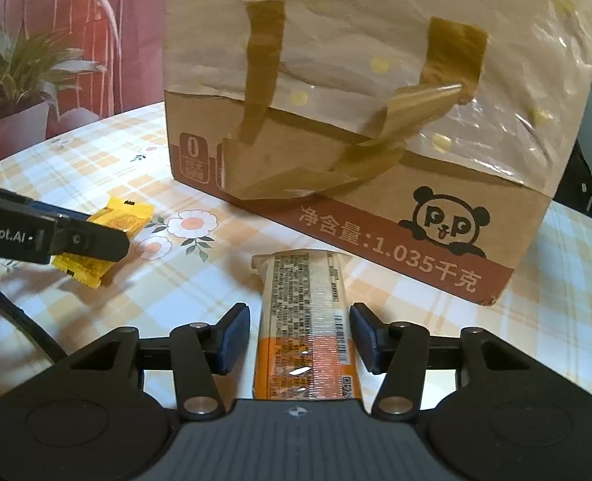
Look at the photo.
Q: i need the depth for the point at x=287, y=89
Tell me briefly.
A: 18.3 cm, roughly.
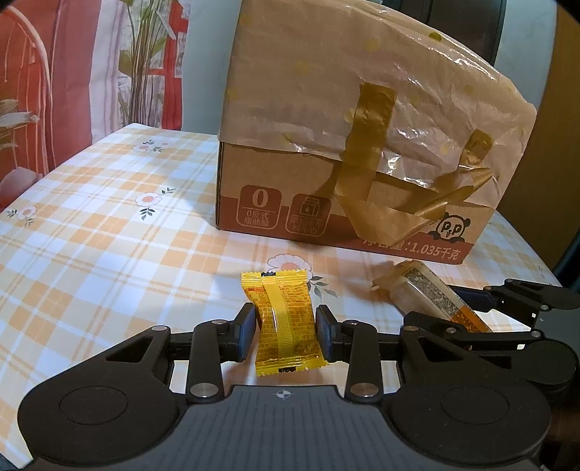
Q: i need the depth for the point at x=265, y=95
Tell me briefly.
A: 17.8 cm, roughly.
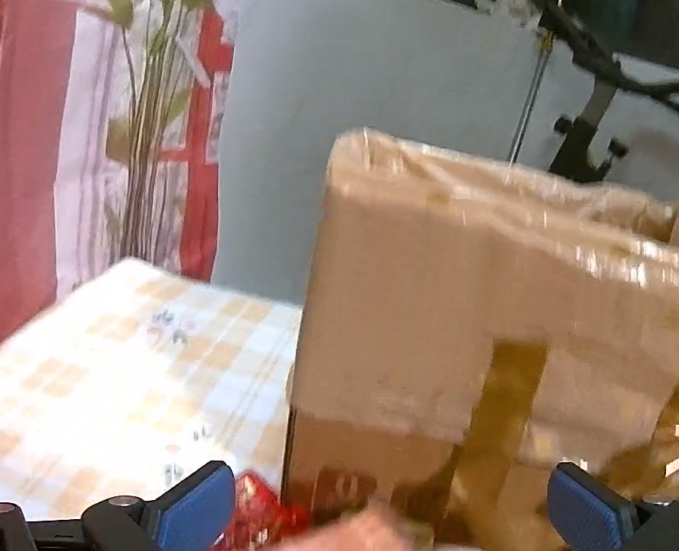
Q: i need the depth for the point at x=23, y=174
Tell me briefly.
A: 49.9 cm, roughly.
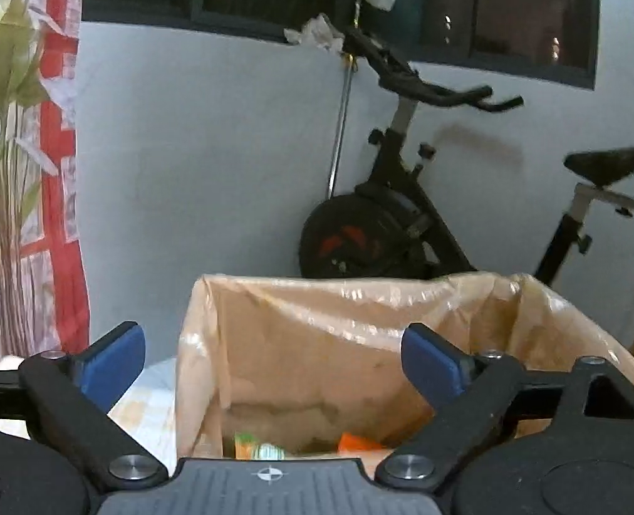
Q: i need the depth for the point at x=277, y=65
Tell me briefly.
A: 143.0 cm, roughly.
